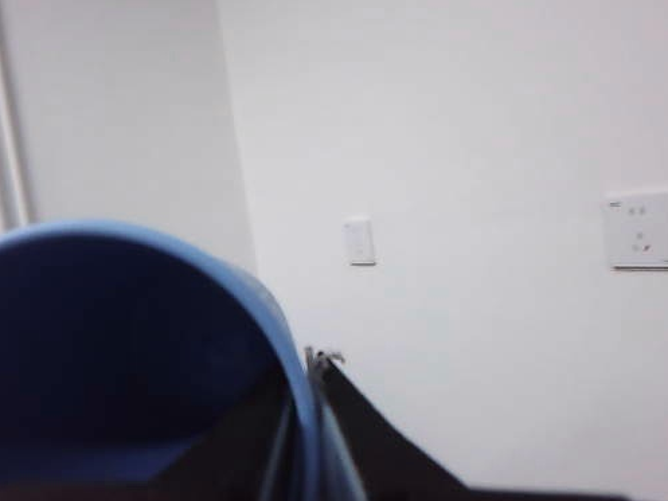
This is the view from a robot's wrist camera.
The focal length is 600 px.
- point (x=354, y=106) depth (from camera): 104.0 cm
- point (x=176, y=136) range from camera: 118.1 cm
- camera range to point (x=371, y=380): 113.5 cm
